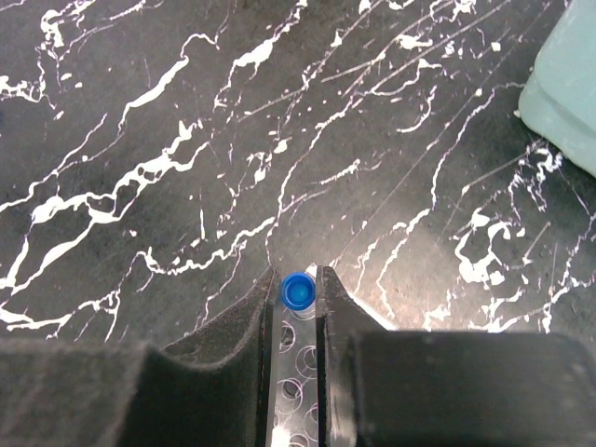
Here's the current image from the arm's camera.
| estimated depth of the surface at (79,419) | 3.0 centimeters |
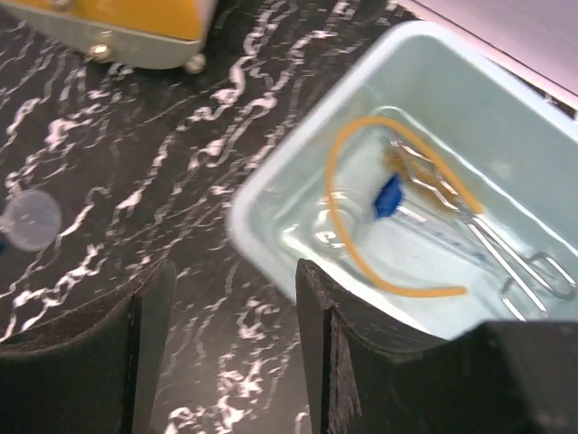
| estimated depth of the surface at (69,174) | 42.5 centimeters |
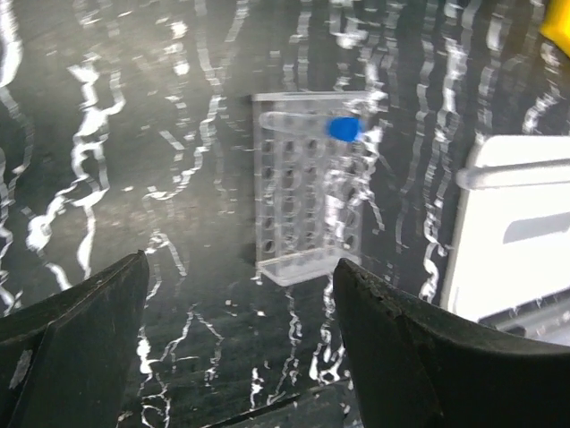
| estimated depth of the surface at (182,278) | 27.1 centimeters |
